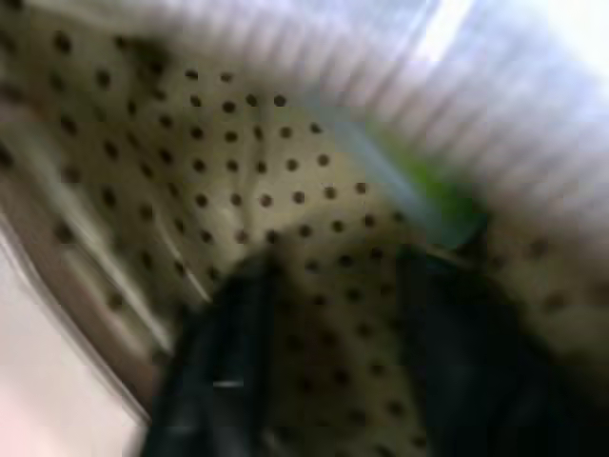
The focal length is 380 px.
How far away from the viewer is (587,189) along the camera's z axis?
0.100 meters

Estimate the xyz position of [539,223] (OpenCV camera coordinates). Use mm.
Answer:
(55, -1, 85)

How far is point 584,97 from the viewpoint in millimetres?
123

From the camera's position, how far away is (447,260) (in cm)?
8.5

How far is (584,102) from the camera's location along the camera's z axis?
0.120m

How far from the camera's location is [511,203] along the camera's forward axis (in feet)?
0.322

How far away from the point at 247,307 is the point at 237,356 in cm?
1.1

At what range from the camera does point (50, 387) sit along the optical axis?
0.377ft

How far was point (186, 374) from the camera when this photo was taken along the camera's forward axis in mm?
65

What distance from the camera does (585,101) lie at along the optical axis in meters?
0.120

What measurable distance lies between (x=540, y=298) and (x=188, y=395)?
0.071m

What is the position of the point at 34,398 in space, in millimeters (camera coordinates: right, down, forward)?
(-85, 55, 118)

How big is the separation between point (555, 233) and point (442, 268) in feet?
0.085

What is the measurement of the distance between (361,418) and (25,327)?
0.326 feet

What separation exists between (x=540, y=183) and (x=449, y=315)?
5.9 cm

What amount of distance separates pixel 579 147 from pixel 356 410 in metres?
0.102

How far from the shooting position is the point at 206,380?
0.062 metres

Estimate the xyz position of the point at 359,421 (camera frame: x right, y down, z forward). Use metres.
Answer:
(0.013, 0.044, 0.084)
